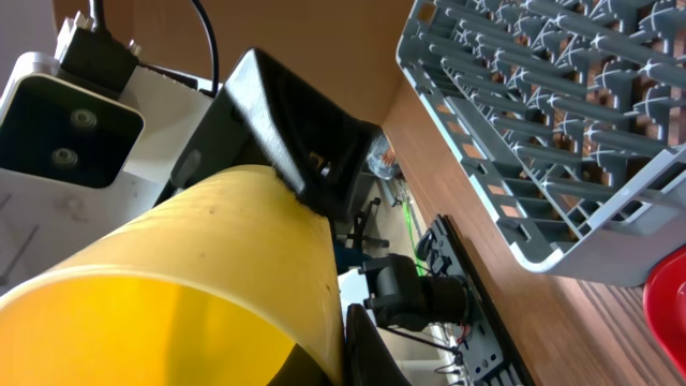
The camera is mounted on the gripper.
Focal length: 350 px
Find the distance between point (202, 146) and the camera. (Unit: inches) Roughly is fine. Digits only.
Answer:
6
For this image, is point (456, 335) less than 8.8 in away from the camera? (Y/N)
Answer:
N.
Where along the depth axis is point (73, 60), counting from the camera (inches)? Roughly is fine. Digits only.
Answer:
5
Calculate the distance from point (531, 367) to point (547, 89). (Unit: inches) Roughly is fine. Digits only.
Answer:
12
